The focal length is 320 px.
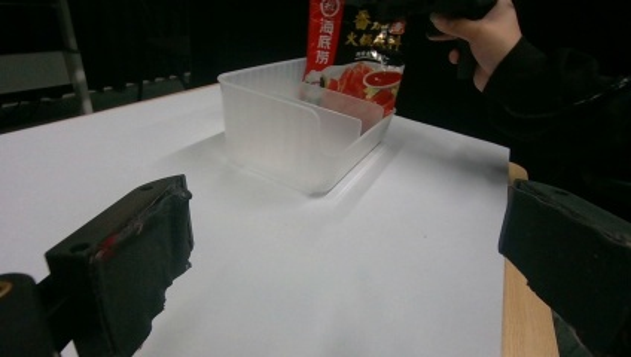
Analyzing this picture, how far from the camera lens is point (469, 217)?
341mm

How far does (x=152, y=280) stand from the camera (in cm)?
7.4

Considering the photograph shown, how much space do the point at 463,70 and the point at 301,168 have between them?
0.839 feet

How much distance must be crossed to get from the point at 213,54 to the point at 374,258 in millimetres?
1556

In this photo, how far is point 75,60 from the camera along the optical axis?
4.941 feet

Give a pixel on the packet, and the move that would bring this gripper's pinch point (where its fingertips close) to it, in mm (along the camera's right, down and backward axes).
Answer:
(356, 51), offset (46, -181, -324)

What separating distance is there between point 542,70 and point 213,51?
1500 mm

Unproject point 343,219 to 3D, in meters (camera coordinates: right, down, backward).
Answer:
(0.026, 0.039, -0.308)

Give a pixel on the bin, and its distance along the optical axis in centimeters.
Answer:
(298, 130), 29.5 centimeters

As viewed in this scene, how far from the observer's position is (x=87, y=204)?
27.4 cm

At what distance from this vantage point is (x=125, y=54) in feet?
7.310

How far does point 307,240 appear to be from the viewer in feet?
0.903

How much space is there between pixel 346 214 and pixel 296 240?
0.209 ft

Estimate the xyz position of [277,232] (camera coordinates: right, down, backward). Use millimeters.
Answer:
(-33, 46, -278)

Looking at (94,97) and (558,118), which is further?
(94,97)

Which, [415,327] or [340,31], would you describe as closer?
[415,327]

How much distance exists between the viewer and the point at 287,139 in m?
0.306

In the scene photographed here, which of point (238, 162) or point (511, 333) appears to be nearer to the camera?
point (511, 333)

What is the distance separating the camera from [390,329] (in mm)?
213
